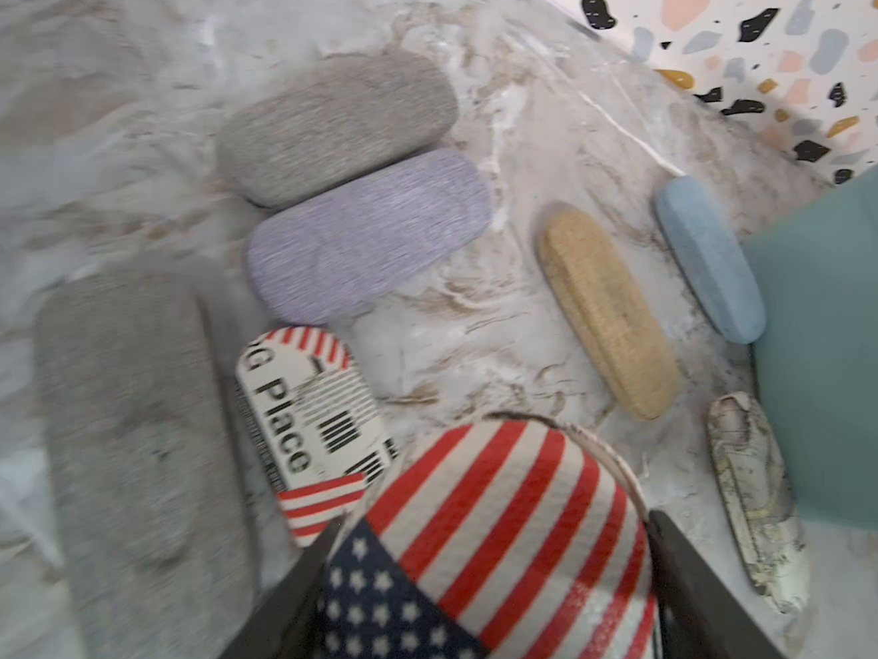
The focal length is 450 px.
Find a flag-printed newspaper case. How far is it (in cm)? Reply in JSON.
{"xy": [494, 563], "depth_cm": 6.4}
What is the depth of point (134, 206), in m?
0.230
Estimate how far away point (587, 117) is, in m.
0.428
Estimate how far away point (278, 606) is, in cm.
6.4
